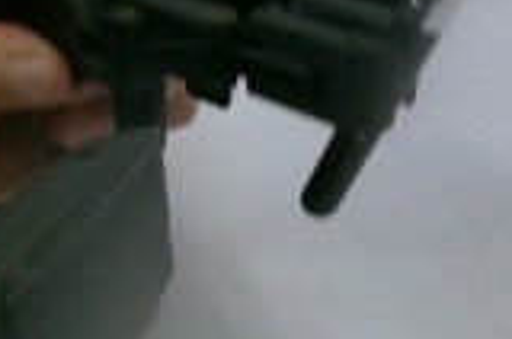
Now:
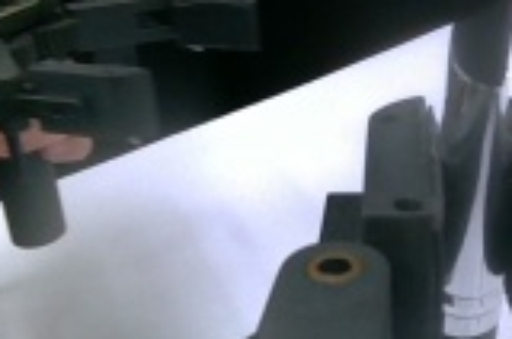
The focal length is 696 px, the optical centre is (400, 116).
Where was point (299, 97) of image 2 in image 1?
hidden
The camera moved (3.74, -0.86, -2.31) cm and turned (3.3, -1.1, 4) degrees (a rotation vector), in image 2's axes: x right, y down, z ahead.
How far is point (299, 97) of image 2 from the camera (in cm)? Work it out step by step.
Match in image 1: hidden, so can't triangulate
Depth: about 53.5 cm
